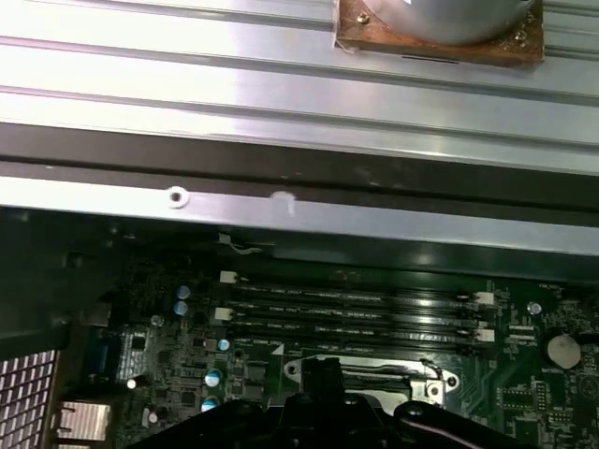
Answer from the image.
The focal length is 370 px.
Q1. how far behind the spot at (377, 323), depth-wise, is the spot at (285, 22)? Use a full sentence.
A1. Seen from the camera, the spot at (285, 22) lies further off than the spot at (377, 323) by about 6.0 centimeters.

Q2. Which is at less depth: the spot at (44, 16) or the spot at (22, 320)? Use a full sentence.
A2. Out of the spot at (44, 16) and the spot at (22, 320), closest to the camera is the spot at (22, 320).

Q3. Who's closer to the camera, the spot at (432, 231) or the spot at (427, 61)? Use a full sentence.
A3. Depth-wise, of the spot at (432, 231) and the spot at (427, 61), the nearer is the spot at (432, 231).

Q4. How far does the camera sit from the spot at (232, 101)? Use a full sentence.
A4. As far as I can tell, the spot at (232, 101) is 26.9 centimeters from the camera.

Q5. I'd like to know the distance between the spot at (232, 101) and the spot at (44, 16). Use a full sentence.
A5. The direct distance between the spot at (232, 101) and the spot at (44, 16) works out to 15.9 centimeters.

